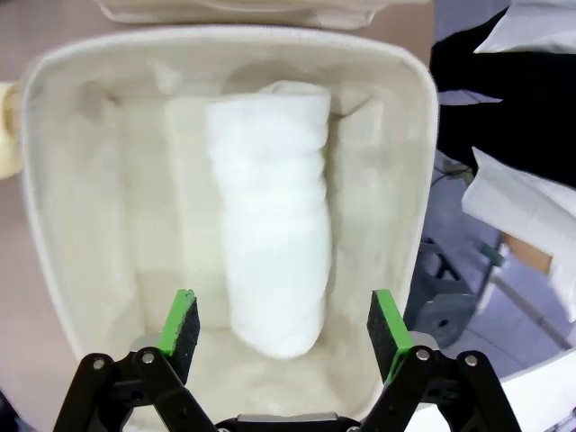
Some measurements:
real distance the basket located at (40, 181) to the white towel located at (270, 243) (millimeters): 146
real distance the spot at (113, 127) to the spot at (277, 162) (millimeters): 142
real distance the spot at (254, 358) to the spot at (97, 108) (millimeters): 253
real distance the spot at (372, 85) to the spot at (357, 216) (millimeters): 106
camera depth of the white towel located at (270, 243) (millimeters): 211
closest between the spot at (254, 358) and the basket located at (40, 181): basket located at (40, 181)
